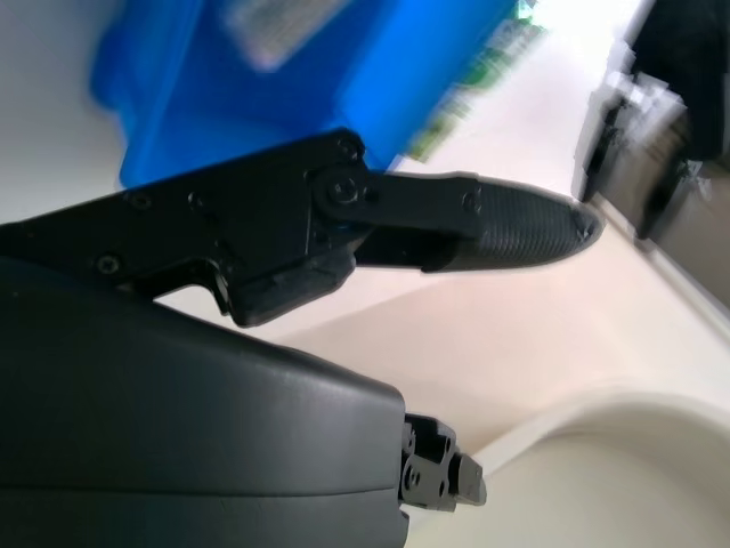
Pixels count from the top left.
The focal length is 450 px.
From the look of it, point <315, 53> is eleven inches from the camera.
In this photo, of the tray located at <376, 70> and point <42, 23>, the one closer to the camera is point <42, 23>.
In terms of distance to the camera, between point <81, 27> and point <103, 143> the larger belongs to point <103, 143>.
The range from the camera to point <332, 94> is twelve inches.
The z-distance from the camera to point <35, 210> is eleven inches.
